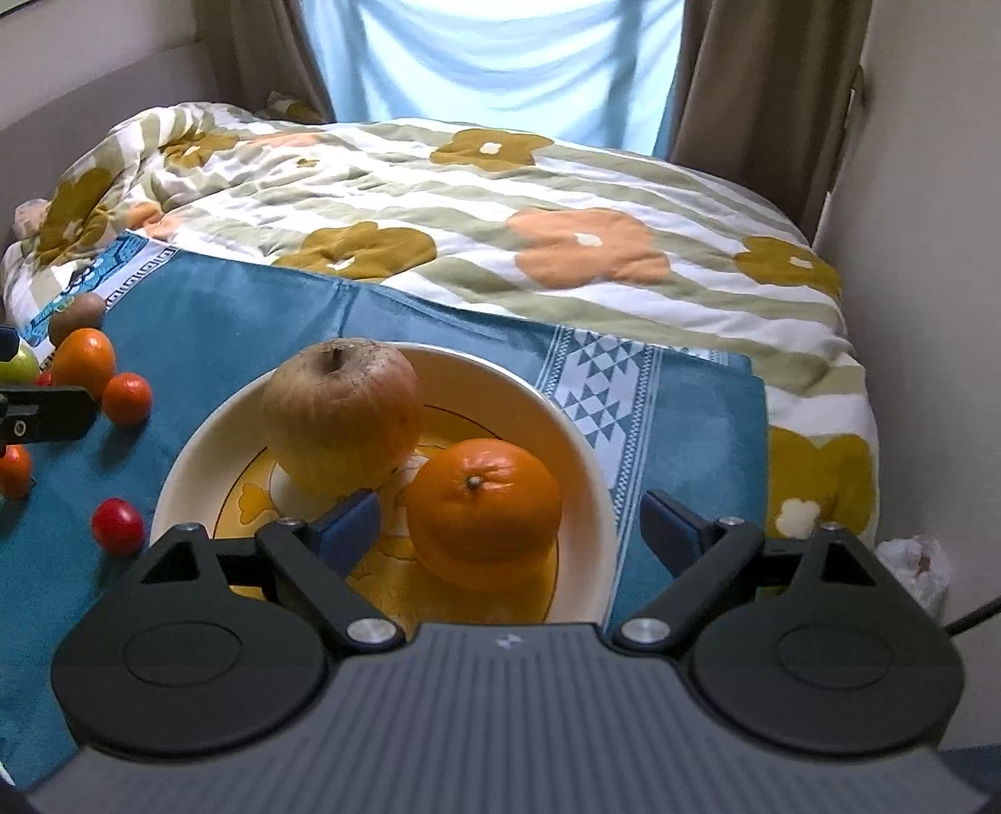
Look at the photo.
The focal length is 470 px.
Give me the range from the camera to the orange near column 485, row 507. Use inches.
6 in
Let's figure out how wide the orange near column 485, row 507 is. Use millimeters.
58 mm
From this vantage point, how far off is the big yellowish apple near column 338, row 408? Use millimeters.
175 mm
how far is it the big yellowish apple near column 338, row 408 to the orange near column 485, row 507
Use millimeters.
69 mm
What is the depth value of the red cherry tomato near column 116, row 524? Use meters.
0.16 m
